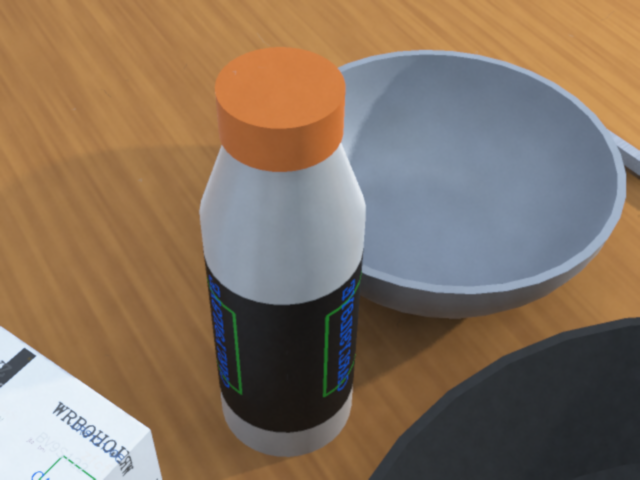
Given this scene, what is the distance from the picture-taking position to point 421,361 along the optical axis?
31.6 cm

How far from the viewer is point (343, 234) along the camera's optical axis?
0.741 ft

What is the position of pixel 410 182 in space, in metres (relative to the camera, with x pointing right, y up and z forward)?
(0.037, 0.024, 0.371)

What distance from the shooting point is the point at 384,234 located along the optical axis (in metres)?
0.35

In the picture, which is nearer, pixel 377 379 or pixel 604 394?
pixel 604 394

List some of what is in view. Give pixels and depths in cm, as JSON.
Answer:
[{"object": "bottle", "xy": [283, 251], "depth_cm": 22.0}]

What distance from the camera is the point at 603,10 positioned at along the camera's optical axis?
0.47 metres

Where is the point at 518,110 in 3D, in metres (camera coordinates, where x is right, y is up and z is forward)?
(0.080, 0.052, 0.365)

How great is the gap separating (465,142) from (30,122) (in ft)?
0.62

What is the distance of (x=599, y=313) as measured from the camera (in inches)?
13.06

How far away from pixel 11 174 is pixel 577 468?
249mm

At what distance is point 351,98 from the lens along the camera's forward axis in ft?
1.20

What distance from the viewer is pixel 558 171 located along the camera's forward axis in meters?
0.35

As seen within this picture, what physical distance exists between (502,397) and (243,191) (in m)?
0.10

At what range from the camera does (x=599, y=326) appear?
0.27m

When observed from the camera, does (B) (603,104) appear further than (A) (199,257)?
Yes

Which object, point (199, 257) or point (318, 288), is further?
point (199, 257)
